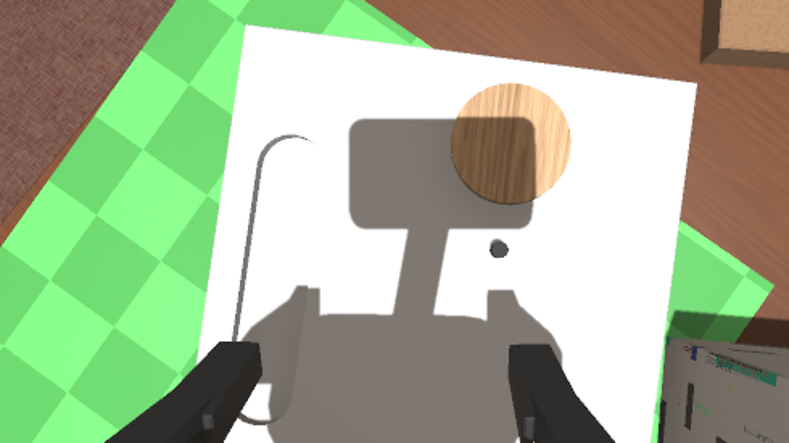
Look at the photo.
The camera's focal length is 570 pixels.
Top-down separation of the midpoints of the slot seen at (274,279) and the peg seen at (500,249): 3.7 in
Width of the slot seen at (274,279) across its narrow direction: 1.1 in
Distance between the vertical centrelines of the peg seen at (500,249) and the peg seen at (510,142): 1.7 in
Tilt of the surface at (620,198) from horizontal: 0°
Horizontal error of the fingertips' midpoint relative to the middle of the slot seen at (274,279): 2.4 in
